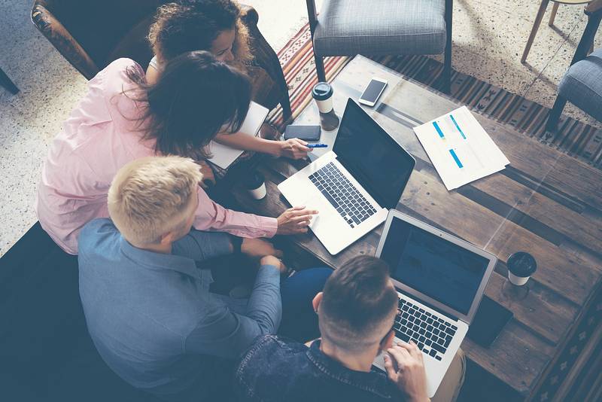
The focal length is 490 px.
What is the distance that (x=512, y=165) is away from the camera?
1.73 meters

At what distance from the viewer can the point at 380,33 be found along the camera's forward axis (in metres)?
2.38

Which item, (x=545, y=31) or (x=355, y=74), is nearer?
(x=355, y=74)

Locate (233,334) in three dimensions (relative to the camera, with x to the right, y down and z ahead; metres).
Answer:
(-0.20, 0.40, 1.46)

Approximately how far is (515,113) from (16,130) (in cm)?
298

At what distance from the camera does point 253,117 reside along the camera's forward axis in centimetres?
201

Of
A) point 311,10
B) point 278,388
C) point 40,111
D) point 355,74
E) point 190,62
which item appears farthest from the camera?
point 40,111

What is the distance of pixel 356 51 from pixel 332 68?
59cm

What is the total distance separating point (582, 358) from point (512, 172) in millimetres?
861

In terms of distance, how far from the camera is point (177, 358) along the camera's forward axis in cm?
148

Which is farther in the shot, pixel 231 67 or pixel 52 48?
pixel 52 48

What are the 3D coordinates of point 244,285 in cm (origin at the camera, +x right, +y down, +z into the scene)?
(-24, 37, 211)

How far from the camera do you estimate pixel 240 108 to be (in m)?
1.71

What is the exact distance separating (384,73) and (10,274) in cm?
171

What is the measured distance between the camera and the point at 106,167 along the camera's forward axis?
1.68 metres

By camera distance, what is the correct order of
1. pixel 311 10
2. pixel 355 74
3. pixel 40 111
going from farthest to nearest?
pixel 40 111 > pixel 311 10 > pixel 355 74

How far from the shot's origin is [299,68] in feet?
10.1

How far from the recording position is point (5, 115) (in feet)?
10.3

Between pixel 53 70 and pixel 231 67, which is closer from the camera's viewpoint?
pixel 231 67

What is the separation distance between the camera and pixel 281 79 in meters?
2.52

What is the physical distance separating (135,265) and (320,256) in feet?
2.06

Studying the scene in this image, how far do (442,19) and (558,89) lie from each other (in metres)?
0.63

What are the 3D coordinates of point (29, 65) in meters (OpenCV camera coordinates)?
(-1.84, -0.92, 3.32)
